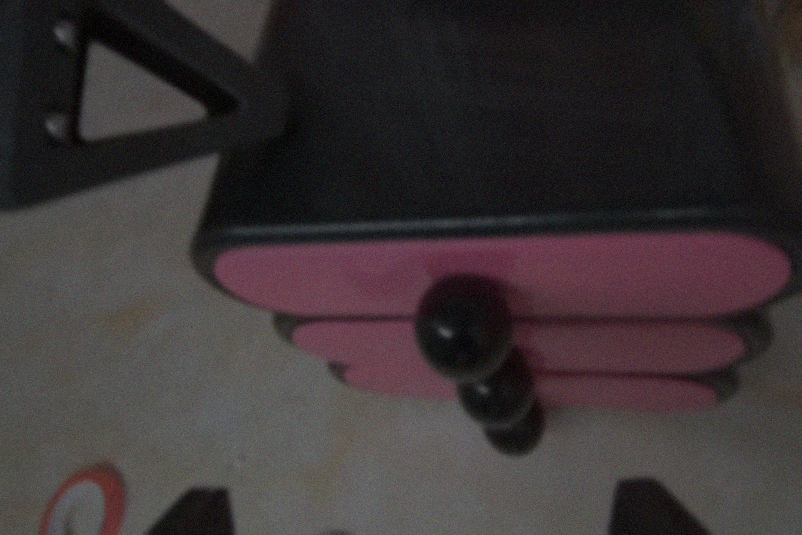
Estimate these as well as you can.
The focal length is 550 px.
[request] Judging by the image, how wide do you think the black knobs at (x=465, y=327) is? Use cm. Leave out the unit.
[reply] 2.8
